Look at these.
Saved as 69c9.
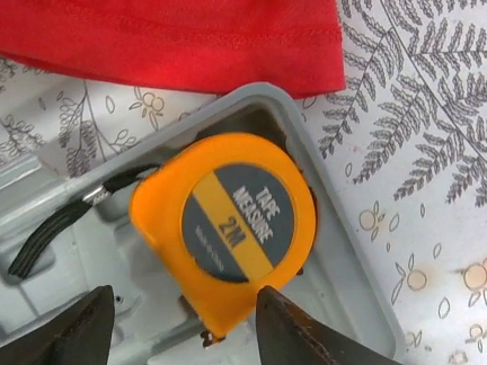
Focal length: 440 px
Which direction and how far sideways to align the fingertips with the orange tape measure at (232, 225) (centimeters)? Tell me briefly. About 1.6 cm to the right, I think.
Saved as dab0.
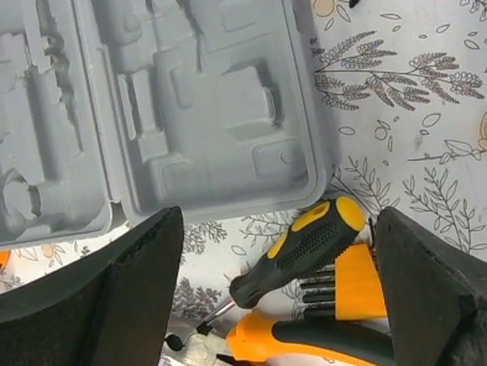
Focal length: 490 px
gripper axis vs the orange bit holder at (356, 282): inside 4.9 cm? no
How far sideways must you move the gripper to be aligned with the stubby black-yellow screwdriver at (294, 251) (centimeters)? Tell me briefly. Just about 0.7 cm to the right.
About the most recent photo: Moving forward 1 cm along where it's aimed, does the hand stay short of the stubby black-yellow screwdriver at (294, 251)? yes
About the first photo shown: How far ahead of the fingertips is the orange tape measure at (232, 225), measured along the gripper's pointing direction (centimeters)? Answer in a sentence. That'd be 1.7 cm.
